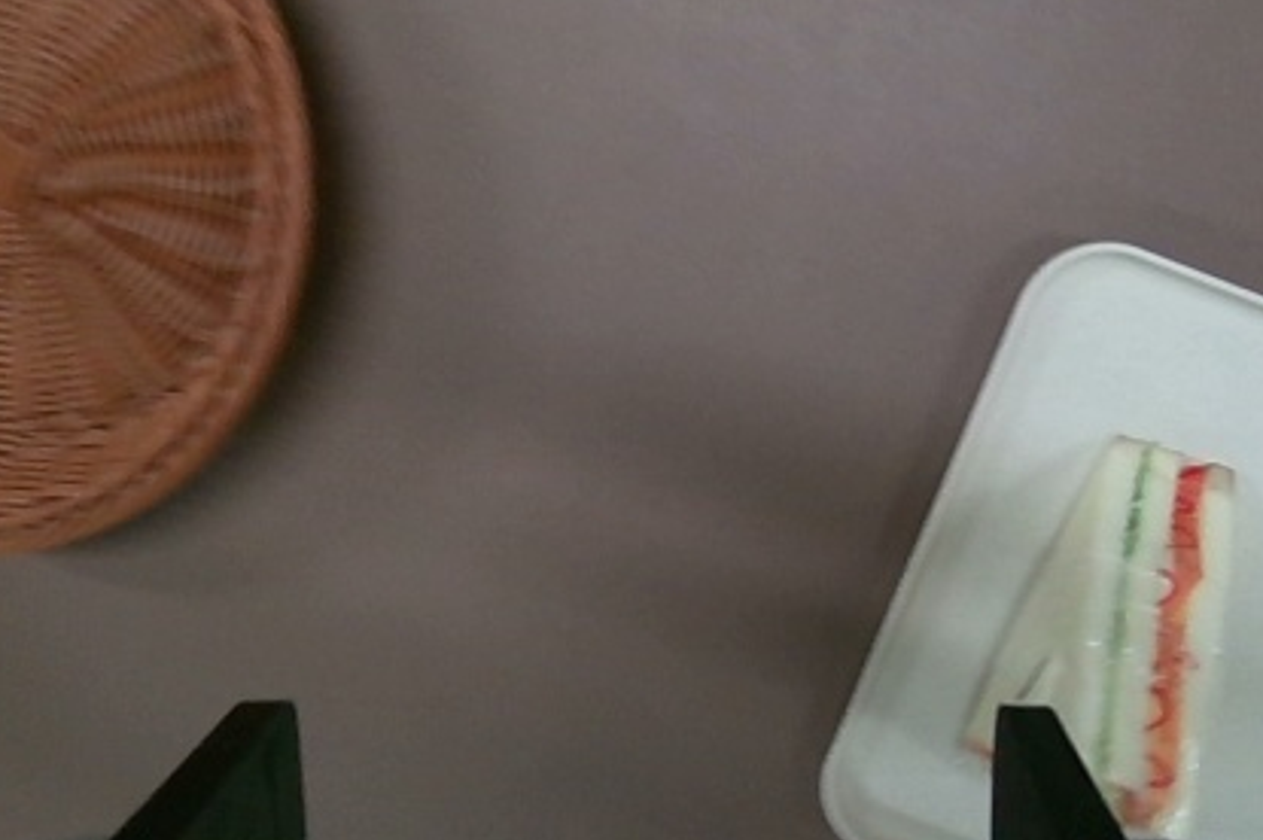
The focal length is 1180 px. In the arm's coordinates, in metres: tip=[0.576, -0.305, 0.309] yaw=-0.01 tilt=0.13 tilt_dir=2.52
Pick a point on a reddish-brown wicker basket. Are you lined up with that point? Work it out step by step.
Reddish-brown wicker basket: pixel (38, 141)
Where the gripper would land: (791, 400)
Offset right in the image ≈ -0.302 m
Offset up in the image ≈ 0.105 m
Image right, in the arm's axes = (cos(yaw), sin(yaw)) = (cos(-0.01), sin(-0.01)) = (1.000, -0.010)
Image up, in the arm's axes = (-sin(yaw), cos(yaw)) = (0.010, 1.000)
Move = offset right * image right + offset up * image up = -0.302 * (1.000, -0.010) + 0.105 * (0.010, 1.000) = (-0.301, 0.108) m
Target = tip + move = (0.576, -0.305) + (-0.301, 0.108) = (0.275, -0.197) m
Length of the move = sqrt((-0.301)^2 + 0.108^2) = 0.320 m
Lined up (within 0.02 m)? 0.320 >= 0.02, so no
